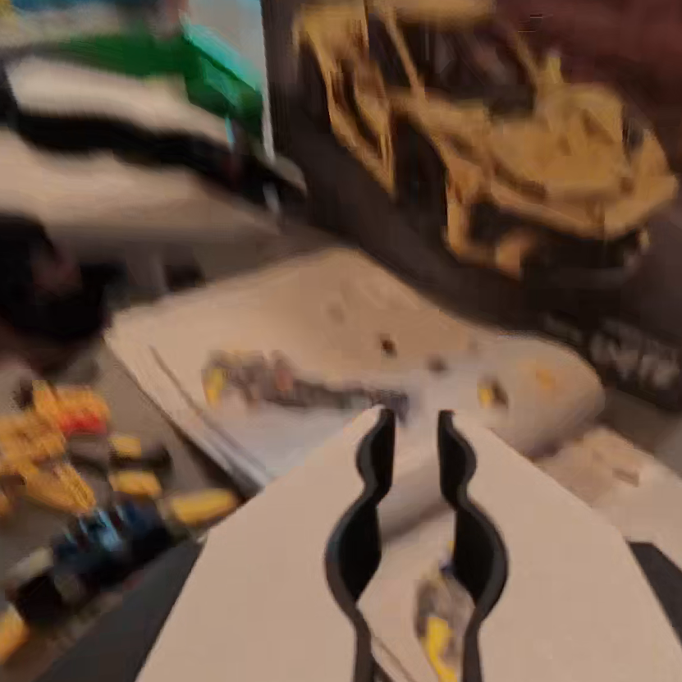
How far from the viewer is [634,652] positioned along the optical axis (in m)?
0.068

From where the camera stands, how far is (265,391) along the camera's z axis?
409mm

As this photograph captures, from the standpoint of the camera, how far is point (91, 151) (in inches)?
9.71

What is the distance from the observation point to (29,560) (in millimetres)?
314

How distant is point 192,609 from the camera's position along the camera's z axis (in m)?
0.081

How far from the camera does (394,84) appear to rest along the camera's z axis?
1.520 ft

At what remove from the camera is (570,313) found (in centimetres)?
40.9
